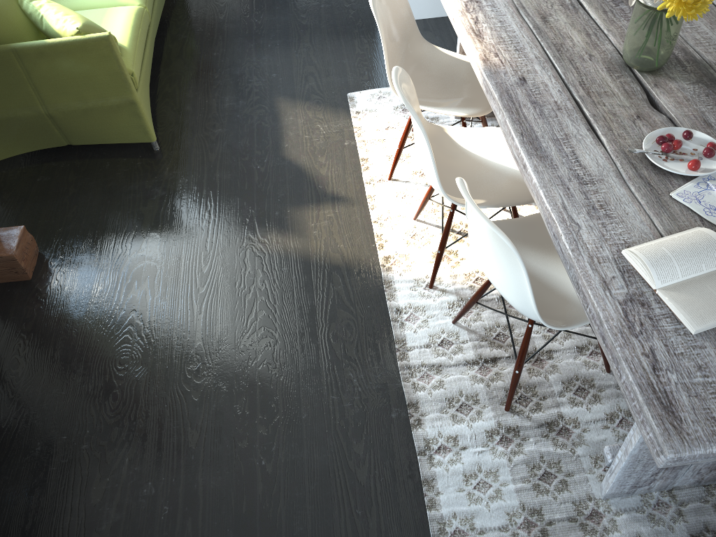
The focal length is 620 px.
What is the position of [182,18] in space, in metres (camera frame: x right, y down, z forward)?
(-1.15, -1.63, 4.05)

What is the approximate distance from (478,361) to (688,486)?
28.4 inches

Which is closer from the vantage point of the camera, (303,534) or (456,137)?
(303,534)

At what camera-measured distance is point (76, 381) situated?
2.21m

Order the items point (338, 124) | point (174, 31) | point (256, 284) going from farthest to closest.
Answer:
point (174, 31) → point (338, 124) → point (256, 284)

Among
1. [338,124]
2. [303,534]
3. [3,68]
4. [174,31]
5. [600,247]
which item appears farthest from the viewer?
[174,31]

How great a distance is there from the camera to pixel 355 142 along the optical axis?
3.06 m

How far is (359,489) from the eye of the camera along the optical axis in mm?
1893

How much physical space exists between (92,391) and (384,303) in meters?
1.09

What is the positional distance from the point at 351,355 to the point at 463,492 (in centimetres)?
61

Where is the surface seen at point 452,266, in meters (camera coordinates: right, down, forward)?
(0.37, -0.01, 2.47)

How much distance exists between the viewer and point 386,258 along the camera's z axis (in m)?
2.52

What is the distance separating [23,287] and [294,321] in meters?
1.15

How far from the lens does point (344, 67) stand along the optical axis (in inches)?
139

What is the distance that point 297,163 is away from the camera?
9.75 ft

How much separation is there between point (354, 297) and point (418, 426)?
0.59m

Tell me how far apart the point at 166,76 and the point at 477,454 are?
9.11ft

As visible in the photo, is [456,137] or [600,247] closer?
[600,247]

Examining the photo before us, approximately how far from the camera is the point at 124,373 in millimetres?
2223

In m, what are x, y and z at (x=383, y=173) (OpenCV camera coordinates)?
(0.12, -0.44, 2.88)

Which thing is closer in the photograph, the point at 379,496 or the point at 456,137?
the point at 379,496

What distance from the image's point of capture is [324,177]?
2891 mm

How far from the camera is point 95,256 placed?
263cm
